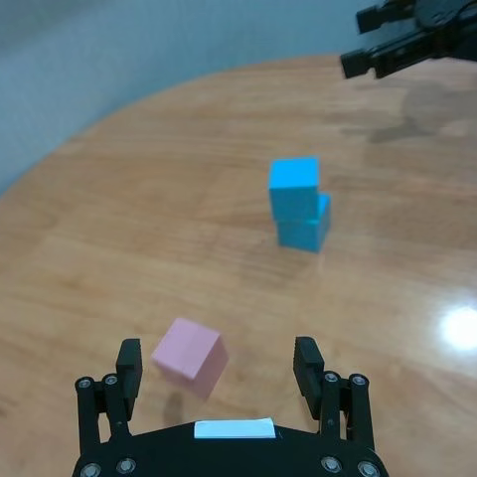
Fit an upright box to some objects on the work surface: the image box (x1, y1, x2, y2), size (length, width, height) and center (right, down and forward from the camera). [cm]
pink cube: [152, 318, 228, 398]; [3.3, 3.0, 3.1]; [-2.6, 7.2, 22.4] cm

